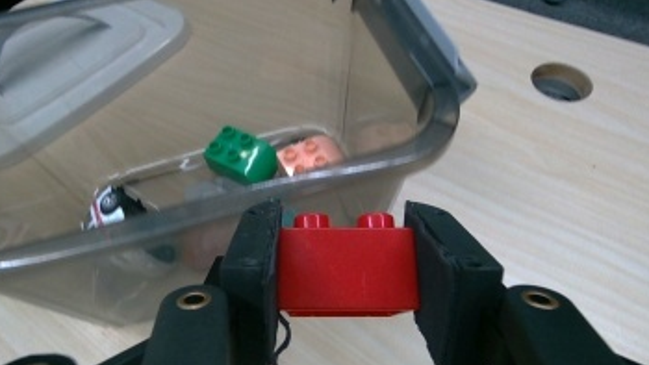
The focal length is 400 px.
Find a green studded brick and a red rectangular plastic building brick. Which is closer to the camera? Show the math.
Green studded brick: at (241, 152), depth ≈ 29.6 cm
Red rectangular plastic building brick: at (343, 267), depth ≈ 9.3 cm
Depths: 9.3 < 29.6
Closer to the camera: red rectangular plastic building brick
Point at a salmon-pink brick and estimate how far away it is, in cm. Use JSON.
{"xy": [312, 152], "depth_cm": 29.0}
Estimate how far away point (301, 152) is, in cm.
29.1
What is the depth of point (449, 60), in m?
0.17
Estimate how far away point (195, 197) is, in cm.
30.1
